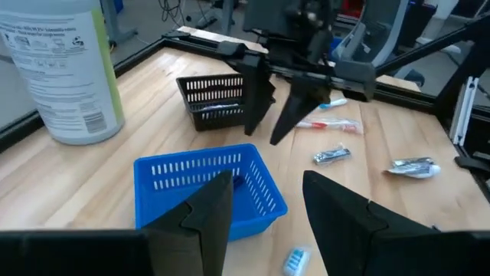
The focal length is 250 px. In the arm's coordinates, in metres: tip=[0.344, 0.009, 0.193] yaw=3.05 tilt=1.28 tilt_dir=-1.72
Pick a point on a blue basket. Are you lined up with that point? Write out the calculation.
Blue basket: at (171, 175)
Going straight down, the gripper lands: below the picture
Offset right in the picture ≈ -0.082 m
Offset up in the picture ≈ 0.154 m
Picture right, in the arm's axes = (cos(yaw), sin(yaw)) = (cos(3.05), sin(3.05)) = (-0.996, 0.091)
Picture up, in the arm's axes = (-sin(yaw), cos(yaw)) = (-0.091, -0.996)
Move = offset right × picture right + offset up × picture up = -0.082 × (-0.996, 0.091) + 0.154 × (-0.091, -0.996) = (0.068, -0.161) m
Goal = tip + move = (0.344, 0.009) + (0.068, -0.161) = (0.412, -0.152) m
Length of the move = √(0.068² + (-0.161)²) = 0.175 m
Lined up (within 0.02 m)? 0.175 ≥ 0.02, so no
